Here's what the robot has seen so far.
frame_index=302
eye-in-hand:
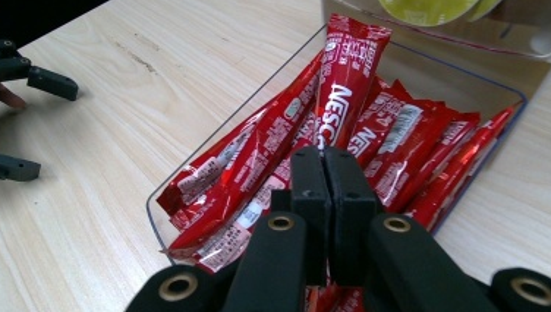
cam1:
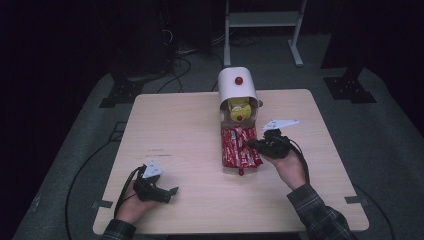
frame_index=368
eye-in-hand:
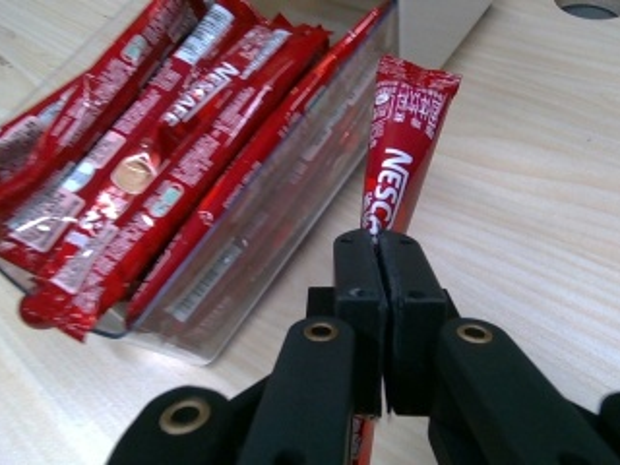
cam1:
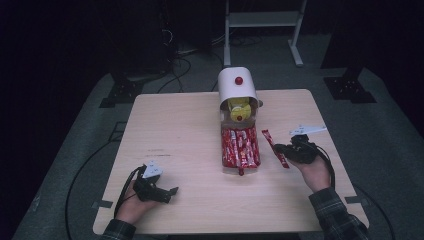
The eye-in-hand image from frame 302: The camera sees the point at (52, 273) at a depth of 22.8 cm.
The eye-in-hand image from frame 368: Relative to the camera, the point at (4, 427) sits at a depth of 17.9 cm.
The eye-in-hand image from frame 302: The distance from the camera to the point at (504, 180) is 20.4 cm.
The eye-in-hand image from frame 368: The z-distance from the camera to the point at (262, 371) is 17.3 cm.
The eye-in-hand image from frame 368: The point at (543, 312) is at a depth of 16.6 cm.
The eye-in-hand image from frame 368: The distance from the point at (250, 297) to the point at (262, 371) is 3.0 cm.
